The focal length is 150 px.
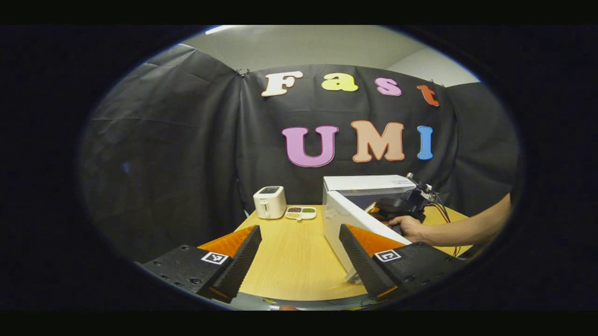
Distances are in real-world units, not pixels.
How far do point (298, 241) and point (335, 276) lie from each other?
0.249 m

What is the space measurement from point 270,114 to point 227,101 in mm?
307

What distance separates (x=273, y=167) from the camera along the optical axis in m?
0.886

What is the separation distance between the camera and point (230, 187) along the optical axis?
880 millimetres

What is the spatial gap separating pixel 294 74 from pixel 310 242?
106.4cm

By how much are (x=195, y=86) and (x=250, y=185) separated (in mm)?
768

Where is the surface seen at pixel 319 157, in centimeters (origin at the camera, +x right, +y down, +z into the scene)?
(11.6, -8.6, 85.0)

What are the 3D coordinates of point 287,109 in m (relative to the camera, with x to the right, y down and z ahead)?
(-0.072, -0.419, 0.821)

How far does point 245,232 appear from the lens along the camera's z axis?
12.4 centimetres

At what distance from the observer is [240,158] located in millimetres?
885

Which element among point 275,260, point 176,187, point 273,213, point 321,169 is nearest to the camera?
point 275,260

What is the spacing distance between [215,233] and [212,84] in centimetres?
101.7

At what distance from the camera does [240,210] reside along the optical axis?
957mm

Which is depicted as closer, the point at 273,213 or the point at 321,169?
the point at 273,213

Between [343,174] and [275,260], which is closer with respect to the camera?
[275,260]

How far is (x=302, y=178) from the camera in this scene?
0.885m

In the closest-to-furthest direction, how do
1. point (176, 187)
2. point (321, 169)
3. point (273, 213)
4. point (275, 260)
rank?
point (275, 260), point (176, 187), point (273, 213), point (321, 169)

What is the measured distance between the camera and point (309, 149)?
849 millimetres

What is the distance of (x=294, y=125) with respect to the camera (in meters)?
0.832

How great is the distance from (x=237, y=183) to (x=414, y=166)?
3.992 feet

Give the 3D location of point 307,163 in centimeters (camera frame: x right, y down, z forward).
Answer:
(4.6, -4.9, 86.3)

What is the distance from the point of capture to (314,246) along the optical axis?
49.9 cm

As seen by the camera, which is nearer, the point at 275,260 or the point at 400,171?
the point at 275,260
